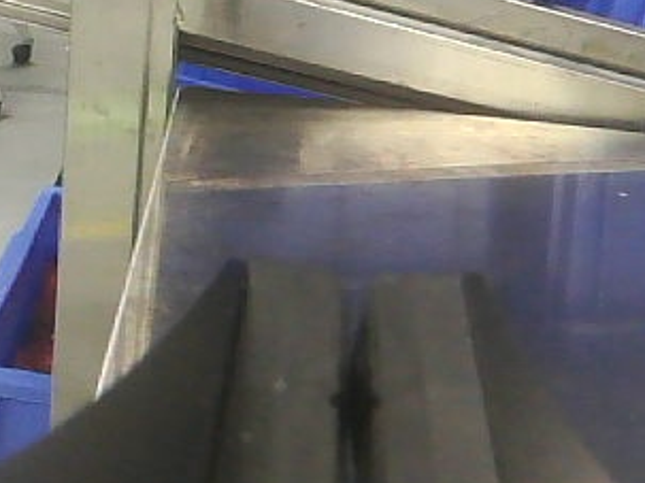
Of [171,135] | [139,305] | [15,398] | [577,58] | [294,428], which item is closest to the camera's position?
[294,428]

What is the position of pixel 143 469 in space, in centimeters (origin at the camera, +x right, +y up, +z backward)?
(-1.3, -1.6, -7.8)

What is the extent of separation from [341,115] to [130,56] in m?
0.14

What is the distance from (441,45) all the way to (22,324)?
72.8 centimetres

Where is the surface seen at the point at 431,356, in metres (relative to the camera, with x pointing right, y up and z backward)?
(0.010, -0.010, -0.097)

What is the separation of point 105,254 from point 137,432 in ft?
2.05

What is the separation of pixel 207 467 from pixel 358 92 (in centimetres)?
62.7

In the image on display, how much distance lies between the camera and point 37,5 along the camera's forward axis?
65.1 centimetres

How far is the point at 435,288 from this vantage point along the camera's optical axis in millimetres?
108

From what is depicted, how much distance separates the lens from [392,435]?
0.287 ft

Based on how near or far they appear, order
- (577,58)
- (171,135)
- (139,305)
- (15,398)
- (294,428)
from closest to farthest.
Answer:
1. (294,428)
2. (139,305)
3. (171,135)
4. (577,58)
5. (15,398)

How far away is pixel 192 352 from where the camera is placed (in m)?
0.10

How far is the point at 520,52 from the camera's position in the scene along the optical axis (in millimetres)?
697

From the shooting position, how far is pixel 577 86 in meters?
0.70

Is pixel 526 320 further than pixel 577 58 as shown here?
No

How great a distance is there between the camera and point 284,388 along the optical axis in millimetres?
93

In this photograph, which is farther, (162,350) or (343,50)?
(343,50)

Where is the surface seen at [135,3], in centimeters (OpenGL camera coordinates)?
(-11.4, 14.4, -62.7)

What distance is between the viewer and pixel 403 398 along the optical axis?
3.61 inches

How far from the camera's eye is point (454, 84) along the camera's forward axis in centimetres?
68.6

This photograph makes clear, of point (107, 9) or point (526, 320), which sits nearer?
point (526, 320)

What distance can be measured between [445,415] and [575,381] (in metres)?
0.32

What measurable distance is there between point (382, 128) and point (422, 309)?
53.4 cm
